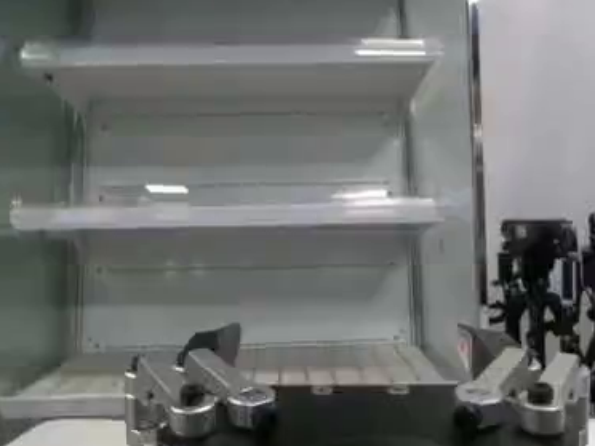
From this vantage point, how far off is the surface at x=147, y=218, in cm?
108.8

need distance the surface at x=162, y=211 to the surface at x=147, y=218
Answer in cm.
3.1

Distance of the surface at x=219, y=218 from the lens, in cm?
108.3

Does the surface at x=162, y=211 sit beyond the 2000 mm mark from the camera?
no

